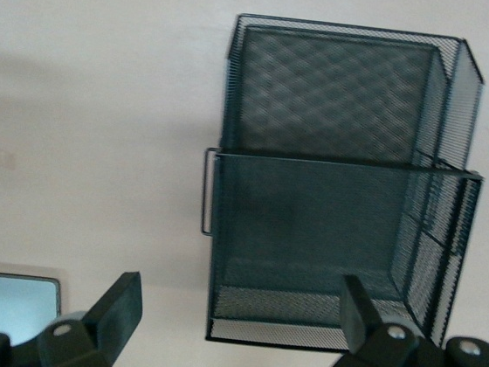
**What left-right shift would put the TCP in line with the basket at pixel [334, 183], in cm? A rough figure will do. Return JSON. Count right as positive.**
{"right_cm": 11}

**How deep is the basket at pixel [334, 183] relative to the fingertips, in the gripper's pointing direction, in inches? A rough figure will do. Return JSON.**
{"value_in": 12}

